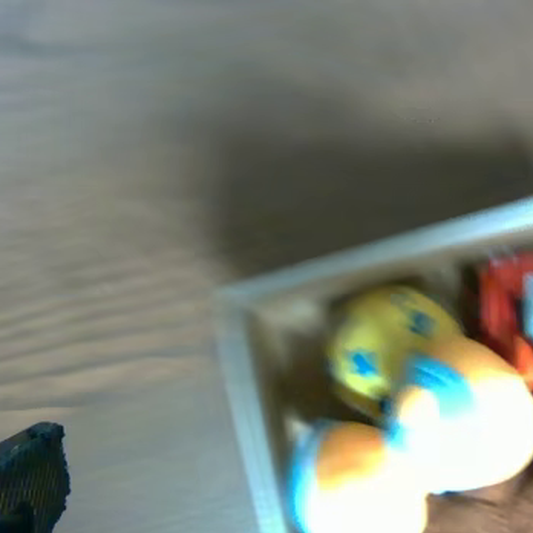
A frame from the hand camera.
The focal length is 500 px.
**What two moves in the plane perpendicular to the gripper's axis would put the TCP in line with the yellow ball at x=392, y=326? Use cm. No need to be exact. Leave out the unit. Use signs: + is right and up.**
4, -5

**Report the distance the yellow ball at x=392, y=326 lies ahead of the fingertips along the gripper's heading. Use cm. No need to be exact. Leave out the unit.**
12

